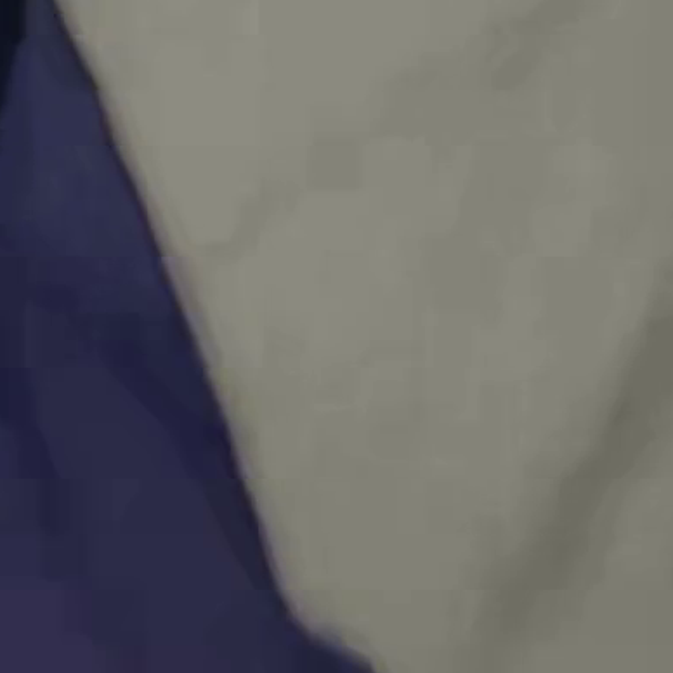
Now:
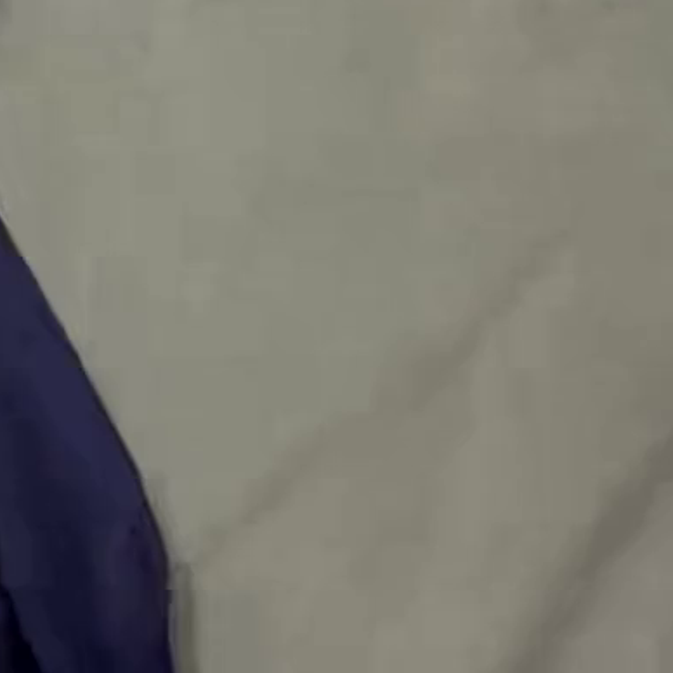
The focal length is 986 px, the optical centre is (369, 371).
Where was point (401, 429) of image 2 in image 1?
[471, 123]
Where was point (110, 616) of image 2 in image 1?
[100, 333]
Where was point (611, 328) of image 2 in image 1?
out of view
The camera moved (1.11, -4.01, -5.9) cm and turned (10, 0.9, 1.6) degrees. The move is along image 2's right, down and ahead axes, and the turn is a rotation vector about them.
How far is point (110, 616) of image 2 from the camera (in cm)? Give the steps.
Same point in image 1: (100, 333)
Lens distortion: too large to triangulate
Depth by eye ~ 27.3 cm
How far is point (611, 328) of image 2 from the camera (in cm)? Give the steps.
Same point in image 1: out of view, so can't triangulate
Depth by eye ~ 35.1 cm
